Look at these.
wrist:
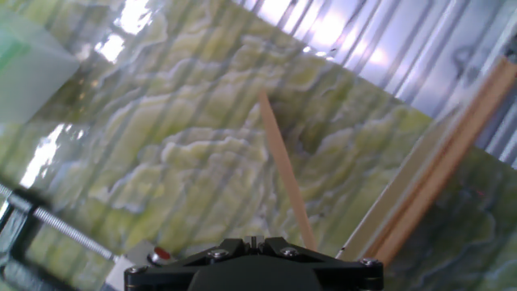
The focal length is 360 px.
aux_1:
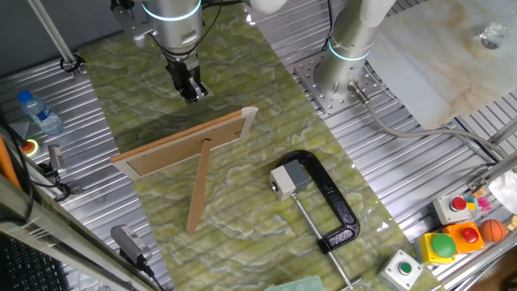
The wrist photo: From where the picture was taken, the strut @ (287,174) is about 465 millimetres away.
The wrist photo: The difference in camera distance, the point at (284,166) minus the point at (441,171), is 234 millimetres.
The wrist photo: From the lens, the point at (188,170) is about 498 millimetres away.
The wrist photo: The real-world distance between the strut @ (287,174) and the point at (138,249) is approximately 212 millimetres.
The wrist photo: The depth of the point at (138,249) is 464 millimetres.
